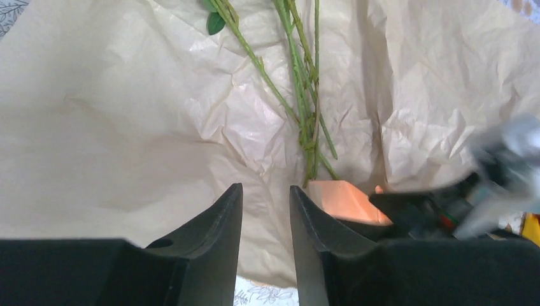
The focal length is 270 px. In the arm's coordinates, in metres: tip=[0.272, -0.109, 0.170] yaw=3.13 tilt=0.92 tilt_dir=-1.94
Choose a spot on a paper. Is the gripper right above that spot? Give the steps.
Paper: pixel (145, 122)
Where the gripper would land: (207, 168)
Error right in the picture ≈ -0.062 m
Error up in the picture ≈ 0.047 m
Picture right, in the arm's axes = (cos(yaw), sin(yaw)) = (cos(3.13), sin(3.13)) = (-1.000, 0.012)
Picture up, in the arm's axes = (-sin(yaw), cos(yaw)) = (-0.012, -1.000)
Move = error right · picture right + error up · picture up = -0.062 · (-1.000, 0.012) + 0.047 · (-0.012, -1.000) = (0.061, -0.048) m
New position = tip + move = (0.272, -0.109) + (0.061, -0.048) = (0.333, -0.157) m
Length of the move = √(0.061² + (-0.048)²) = 0.078 m
Lined up (within 0.02 m)? 0.078 ≥ 0.02, so no
